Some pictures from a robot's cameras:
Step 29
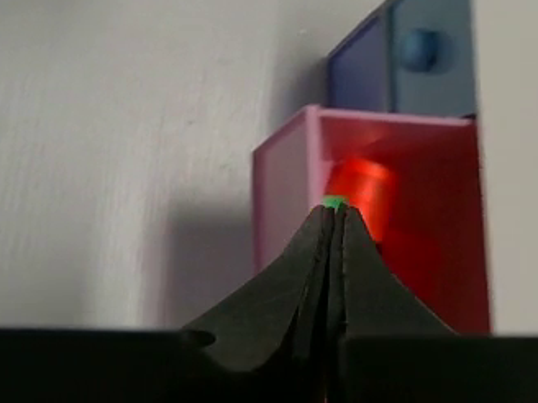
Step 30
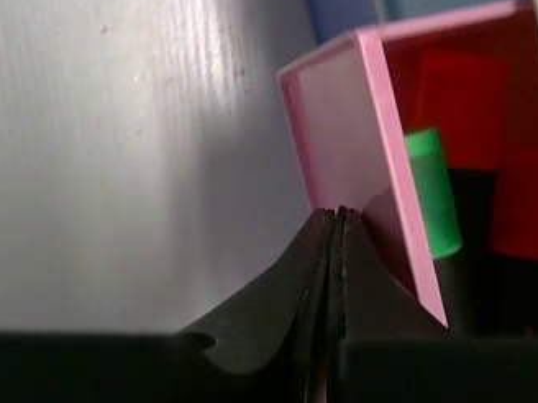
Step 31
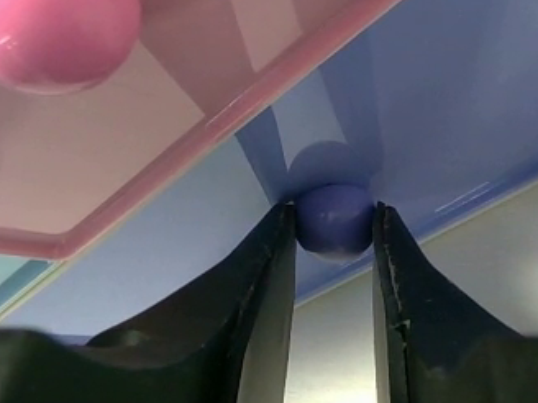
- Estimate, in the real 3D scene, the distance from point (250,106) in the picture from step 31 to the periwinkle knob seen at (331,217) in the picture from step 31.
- about 3.6 cm
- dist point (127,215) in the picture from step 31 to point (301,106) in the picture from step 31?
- about 4.6 cm
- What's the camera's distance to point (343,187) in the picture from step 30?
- about 14.9 cm
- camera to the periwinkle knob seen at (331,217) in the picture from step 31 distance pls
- about 14.1 cm
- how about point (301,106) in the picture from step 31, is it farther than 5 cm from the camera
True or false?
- true
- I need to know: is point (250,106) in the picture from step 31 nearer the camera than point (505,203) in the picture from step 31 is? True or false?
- true
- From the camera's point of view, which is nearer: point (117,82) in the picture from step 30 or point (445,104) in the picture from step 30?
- point (445,104) in the picture from step 30
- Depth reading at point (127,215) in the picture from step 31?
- about 14.3 cm
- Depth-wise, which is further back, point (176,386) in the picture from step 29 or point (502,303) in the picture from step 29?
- point (502,303) in the picture from step 29
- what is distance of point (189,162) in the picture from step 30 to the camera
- about 26.1 cm
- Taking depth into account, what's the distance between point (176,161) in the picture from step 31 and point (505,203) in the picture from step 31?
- about 8.2 cm
